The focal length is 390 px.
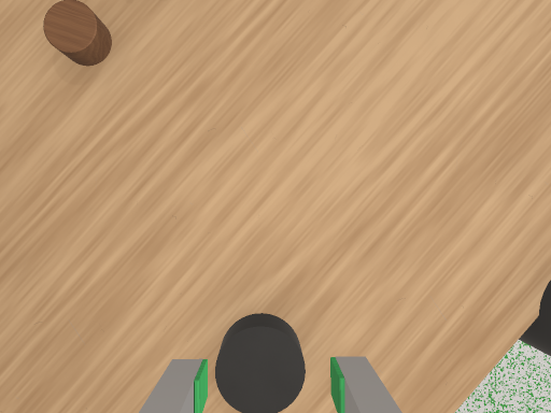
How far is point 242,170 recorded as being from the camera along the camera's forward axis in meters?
0.288

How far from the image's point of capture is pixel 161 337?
0.942 ft

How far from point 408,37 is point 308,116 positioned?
9.6cm

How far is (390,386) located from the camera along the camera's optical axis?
0.961 feet

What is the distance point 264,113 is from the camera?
28.9 cm

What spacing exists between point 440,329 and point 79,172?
29.4 centimetres

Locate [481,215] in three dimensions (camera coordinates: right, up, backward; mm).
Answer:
(156, -7, -294)

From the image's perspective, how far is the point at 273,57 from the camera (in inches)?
11.36

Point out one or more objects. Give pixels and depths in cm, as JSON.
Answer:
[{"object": "cylinder", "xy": [78, 32], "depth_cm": 25.8}, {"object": "cap", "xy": [259, 365], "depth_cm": 25.8}]

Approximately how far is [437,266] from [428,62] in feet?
0.503

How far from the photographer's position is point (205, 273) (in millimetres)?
288

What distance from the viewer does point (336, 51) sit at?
29.0 cm

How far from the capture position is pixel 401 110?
29.2 centimetres

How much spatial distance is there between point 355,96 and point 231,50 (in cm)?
9.8

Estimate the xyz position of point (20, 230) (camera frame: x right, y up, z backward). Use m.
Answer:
(-0.186, -0.018, -0.284)
